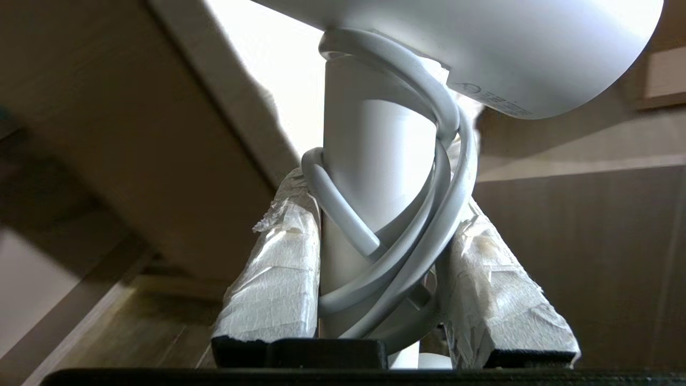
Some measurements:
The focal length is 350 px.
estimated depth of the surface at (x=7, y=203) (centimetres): 54.6
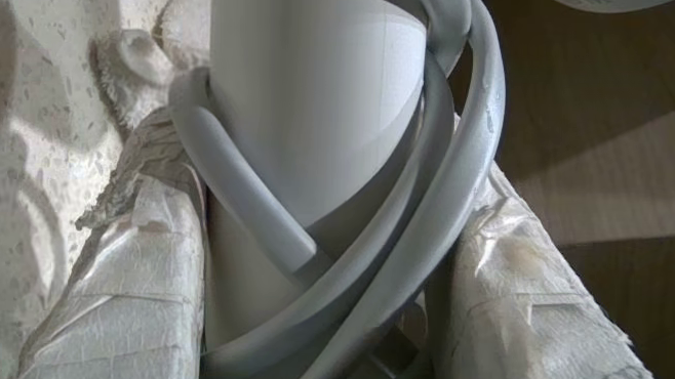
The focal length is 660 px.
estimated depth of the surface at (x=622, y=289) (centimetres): 31.4
